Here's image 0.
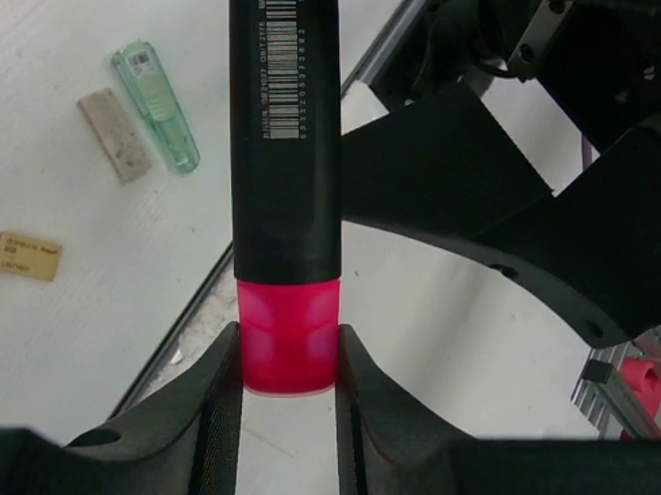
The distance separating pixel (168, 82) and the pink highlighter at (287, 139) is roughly 25.5cm.
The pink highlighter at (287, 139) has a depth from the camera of 12.0cm.
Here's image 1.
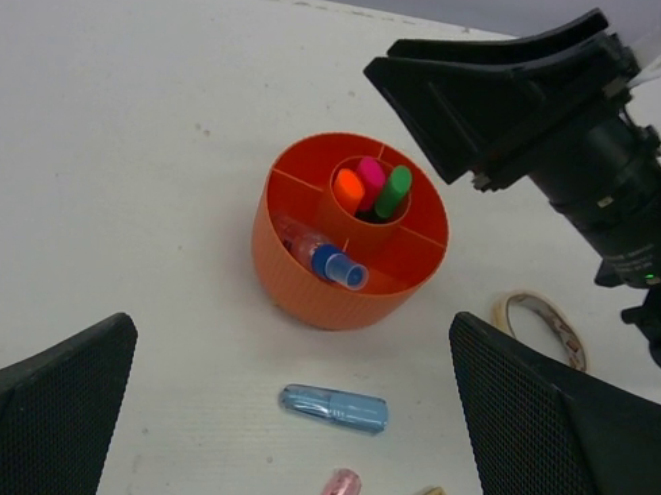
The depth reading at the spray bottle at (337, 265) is 34.1cm.
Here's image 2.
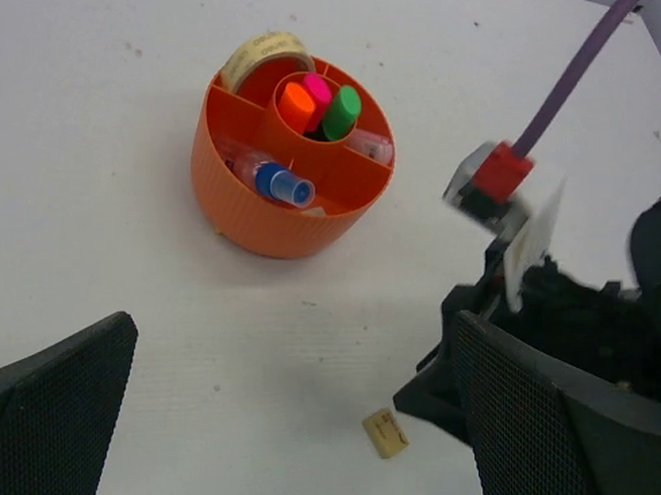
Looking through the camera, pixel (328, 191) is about 43.8cm away.
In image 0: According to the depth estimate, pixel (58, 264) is 31.1cm from the camera.
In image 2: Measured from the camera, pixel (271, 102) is 35.8cm away.
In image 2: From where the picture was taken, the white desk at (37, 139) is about 40.6cm away.
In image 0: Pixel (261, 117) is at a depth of 11.9cm.
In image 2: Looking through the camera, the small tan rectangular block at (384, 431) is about 39.9cm away.
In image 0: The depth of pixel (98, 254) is 32.5cm.
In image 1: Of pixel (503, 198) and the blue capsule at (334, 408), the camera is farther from pixel (503, 198).
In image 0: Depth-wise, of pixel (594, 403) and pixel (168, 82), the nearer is pixel (168, 82).
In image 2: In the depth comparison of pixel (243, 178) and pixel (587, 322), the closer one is pixel (587, 322).
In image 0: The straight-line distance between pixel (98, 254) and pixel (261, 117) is 24.5cm.
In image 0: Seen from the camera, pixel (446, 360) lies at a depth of 52.6cm.
